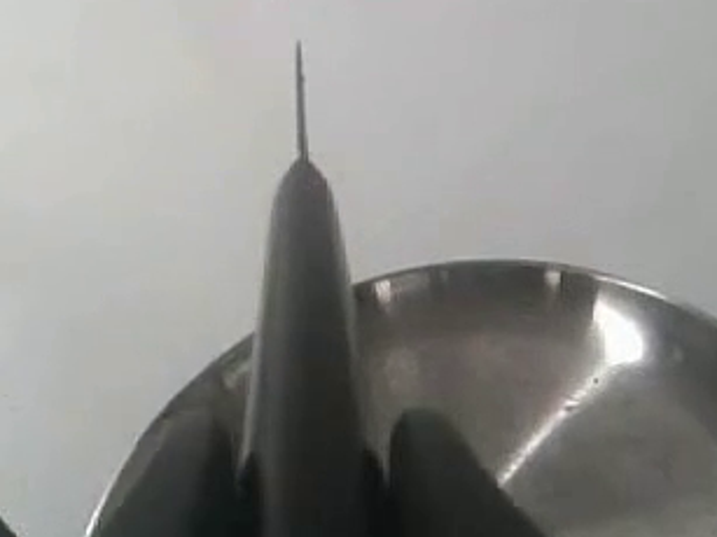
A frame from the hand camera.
camera range gap the spot at (475, 255) over the spot at (578, 407): 3 in
the spot at (129, 262) camera depth: 23 in
distance camera to the spot at (599, 528): 16 in
the spot at (185, 64) observed depth: 29 in
the spot at (643, 138) range from camera: 22 in
